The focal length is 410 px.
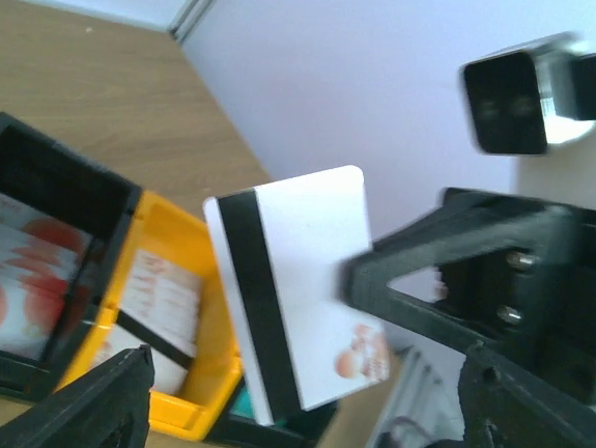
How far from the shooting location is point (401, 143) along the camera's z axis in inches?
24.59

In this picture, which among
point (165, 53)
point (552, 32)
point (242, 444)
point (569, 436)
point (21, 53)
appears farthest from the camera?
point (165, 53)

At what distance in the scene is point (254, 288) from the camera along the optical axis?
5.33 inches

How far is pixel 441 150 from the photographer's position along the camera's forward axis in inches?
23.63

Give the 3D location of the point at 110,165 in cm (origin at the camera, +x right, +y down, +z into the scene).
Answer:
(-21.3, -6.6, 46.1)

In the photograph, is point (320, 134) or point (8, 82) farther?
point (320, 134)

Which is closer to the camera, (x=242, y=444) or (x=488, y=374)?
(x=488, y=374)

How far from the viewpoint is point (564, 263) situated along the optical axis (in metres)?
0.15

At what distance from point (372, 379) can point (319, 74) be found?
1.933ft

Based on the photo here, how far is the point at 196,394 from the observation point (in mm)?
346

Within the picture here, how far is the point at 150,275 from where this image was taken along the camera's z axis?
39.5 centimetres

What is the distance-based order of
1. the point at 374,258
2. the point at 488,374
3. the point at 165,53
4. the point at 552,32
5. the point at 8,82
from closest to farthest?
the point at 488,374 < the point at 374,258 < the point at 8,82 < the point at 552,32 < the point at 165,53

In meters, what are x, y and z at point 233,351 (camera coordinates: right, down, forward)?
(-0.054, 0.107, 0.343)

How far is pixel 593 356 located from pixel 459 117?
19.77 inches

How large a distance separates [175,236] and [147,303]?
2.69 inches

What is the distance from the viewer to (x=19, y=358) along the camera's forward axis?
0.26 meters

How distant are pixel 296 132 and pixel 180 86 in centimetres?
20.3

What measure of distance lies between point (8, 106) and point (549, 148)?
18.61 inches

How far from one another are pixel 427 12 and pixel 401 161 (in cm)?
21.0

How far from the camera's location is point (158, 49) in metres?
0.67

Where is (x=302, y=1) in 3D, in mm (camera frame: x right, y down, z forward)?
(7, -356, 649)

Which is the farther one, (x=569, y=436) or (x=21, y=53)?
(x=21, y=53)

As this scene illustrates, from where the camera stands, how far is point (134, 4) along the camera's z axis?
65.0 cm
